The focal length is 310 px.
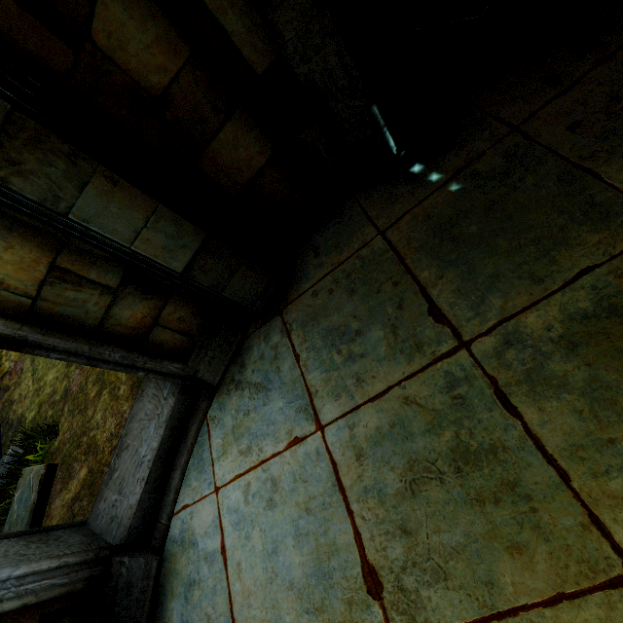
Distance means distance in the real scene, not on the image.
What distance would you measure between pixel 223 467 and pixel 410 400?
1.69 metres

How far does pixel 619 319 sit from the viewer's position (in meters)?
1.51

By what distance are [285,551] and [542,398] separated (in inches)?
71.8

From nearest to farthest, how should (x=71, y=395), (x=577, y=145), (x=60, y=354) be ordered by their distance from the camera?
(x=577, y=145)
(x=60, y=354)
(x=71, y=395)

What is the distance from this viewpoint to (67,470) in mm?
4336

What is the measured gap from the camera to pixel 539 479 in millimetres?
1476

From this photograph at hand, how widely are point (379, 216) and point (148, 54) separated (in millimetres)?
1860

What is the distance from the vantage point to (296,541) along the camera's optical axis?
2037mm

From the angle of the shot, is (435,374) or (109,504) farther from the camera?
(109,504)

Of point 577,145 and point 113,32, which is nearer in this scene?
point 113,32

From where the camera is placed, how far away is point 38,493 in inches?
158

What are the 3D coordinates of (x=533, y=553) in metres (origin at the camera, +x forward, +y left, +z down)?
(1.40, -1.00, 1.09)

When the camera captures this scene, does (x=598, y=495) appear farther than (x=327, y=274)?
No

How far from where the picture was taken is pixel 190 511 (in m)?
2.65

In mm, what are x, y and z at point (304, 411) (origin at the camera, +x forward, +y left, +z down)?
(2352, 55, 753)

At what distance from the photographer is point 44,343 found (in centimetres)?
215

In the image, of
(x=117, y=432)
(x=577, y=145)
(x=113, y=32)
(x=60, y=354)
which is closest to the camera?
(x=113, y=32)

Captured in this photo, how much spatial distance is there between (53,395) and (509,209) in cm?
720

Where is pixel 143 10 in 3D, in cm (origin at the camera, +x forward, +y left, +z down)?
(174, 94, -168)

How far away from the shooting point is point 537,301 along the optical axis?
174 cm

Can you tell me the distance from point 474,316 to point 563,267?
0.52m

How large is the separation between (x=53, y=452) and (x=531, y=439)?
6.19 m

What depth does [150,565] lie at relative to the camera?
255cm
